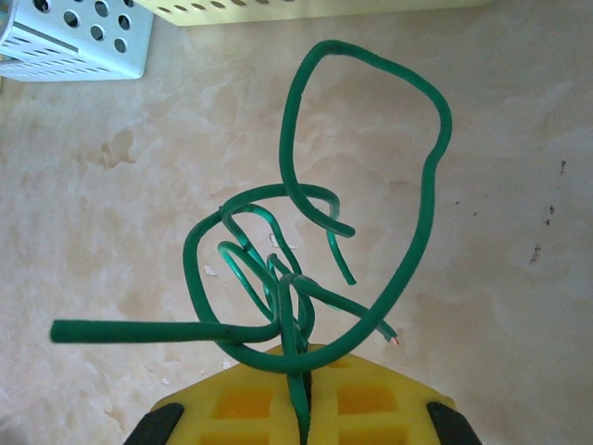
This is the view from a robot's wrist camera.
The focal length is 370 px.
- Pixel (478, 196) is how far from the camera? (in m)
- Pixel (478, 196) sits about 0.143 metres away.
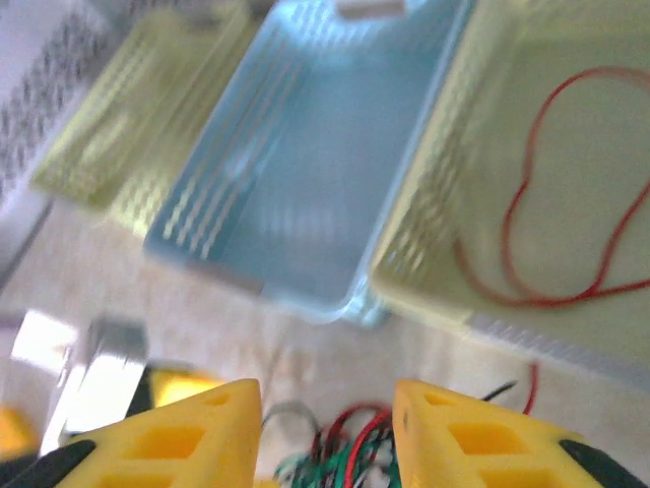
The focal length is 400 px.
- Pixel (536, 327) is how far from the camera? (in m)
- Pixel (536, 327) sits about 0.256 metres away.
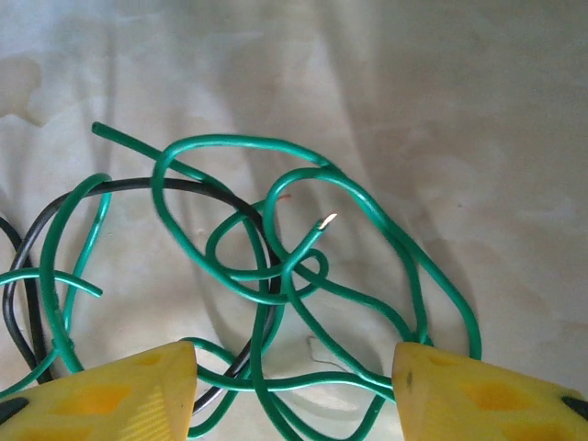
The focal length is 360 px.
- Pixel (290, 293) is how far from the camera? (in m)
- Pixel (290, 293) sits about 0.107 metres away.
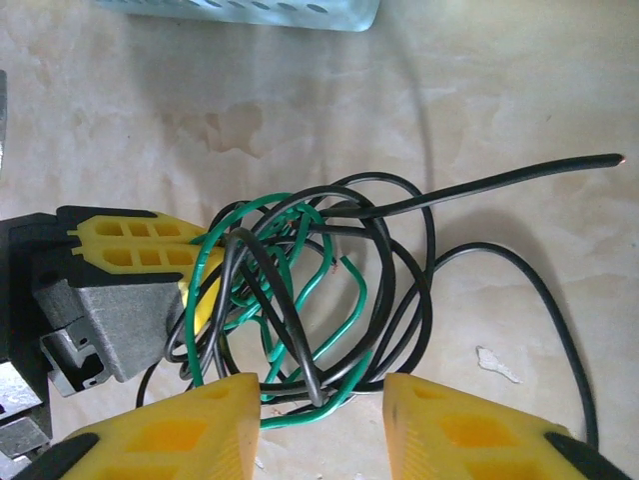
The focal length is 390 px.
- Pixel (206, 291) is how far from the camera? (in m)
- Pixel (206, 291) sits about 0.152 metres away.
